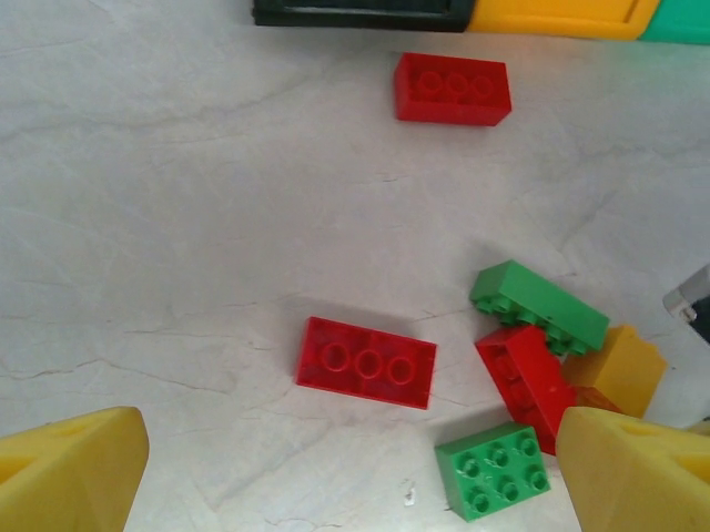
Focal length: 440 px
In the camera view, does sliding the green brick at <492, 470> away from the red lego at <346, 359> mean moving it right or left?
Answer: right
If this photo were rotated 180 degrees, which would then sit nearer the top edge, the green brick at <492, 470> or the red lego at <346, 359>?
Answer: the green brick
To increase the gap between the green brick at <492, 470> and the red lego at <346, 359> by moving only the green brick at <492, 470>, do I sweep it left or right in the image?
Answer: right
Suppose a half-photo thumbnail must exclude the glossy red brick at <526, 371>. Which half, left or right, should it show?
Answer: left
